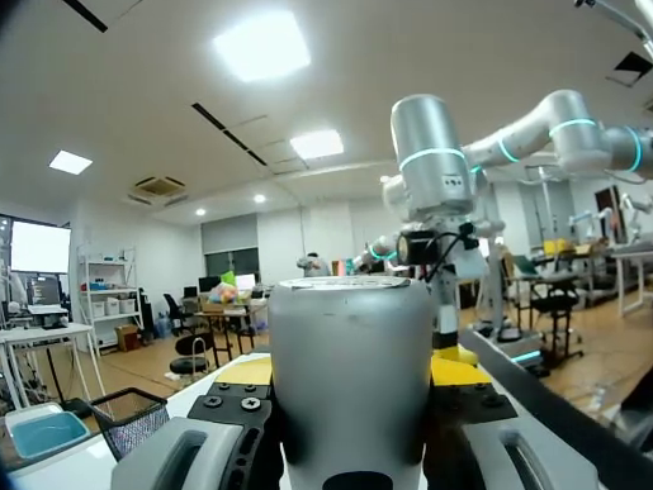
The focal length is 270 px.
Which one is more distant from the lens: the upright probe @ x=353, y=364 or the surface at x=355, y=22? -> The surface at x=355, y=22.
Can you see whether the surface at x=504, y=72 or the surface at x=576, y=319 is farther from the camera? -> The surface at x=576, y=319.
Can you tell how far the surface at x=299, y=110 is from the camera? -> Approx. 2.51 m.
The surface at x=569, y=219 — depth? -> Approx. 3.27 m.
